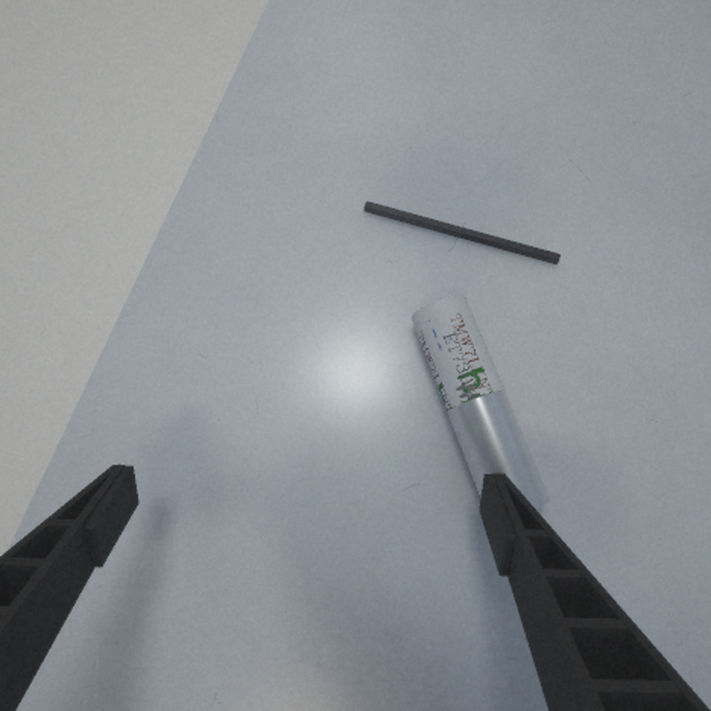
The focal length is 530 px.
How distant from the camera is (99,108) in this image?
0.658ft

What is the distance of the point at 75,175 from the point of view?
19.4 centimetres

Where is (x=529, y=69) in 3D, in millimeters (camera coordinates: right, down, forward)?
(67, -110, 199)

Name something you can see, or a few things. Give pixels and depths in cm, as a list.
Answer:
- battery (476,397): 15.3 cm

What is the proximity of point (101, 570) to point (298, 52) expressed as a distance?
19.5 cm

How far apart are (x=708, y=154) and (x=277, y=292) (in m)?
0.163

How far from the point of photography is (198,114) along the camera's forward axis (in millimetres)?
199

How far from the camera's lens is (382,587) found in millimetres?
159

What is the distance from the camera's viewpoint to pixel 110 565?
0.163 meters

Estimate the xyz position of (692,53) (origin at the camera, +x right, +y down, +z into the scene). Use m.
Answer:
(0.129, -0.116, 0.199)

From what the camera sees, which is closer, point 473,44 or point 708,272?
point 708,272

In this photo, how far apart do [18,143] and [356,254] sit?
5.34 inches

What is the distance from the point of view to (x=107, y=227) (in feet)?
0.620

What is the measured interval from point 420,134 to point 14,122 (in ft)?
0.507

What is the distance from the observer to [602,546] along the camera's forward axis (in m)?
0.160

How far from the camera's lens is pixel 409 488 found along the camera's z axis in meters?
0.165
